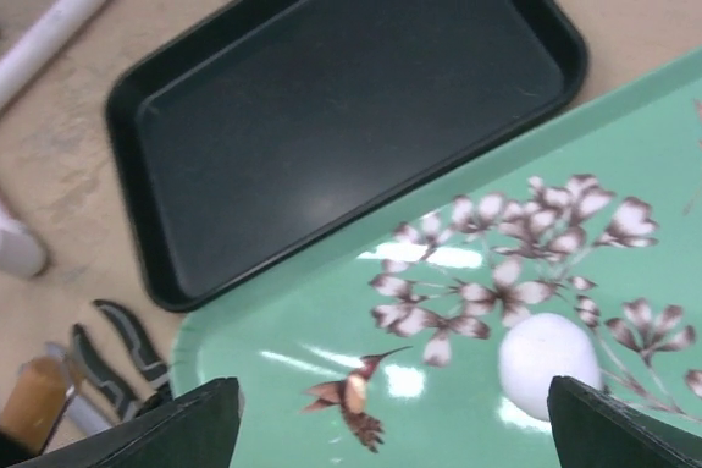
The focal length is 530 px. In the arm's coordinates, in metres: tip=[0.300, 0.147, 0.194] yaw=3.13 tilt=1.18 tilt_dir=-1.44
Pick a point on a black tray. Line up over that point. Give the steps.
Black tray: at (348, 124)
Going straight down, the gripper lands at: (490, 442)
Offset right in the image ≈ -0.091 m
Offset up in the image ≈ 0.230 m
Image right, in the arm's axes = (cos(yaw), sin(yaw)) = (cos(3.13), sin(3.13)) = (-1.000, 0.012)
Image up, in the arm's axes = (-sin(yaw), cos(yaw)) = (-0.012, -1.000)
Move = offset right × image right + offset up × image up = -0.091 × (-1.000, 0.012) + 0.230 × (-0.012, -1.000) = (0.088, -0.231) m
Goal = tip + move = (0.300, 0.147) + (0.088, -0.231) = (0.388, -0.084) m
Distance to move = √(0.088² + (-0.231)²) = 0.247 m
Lined up before the move (within 0.02 m)? 0.247 ≥ 0.02, so no
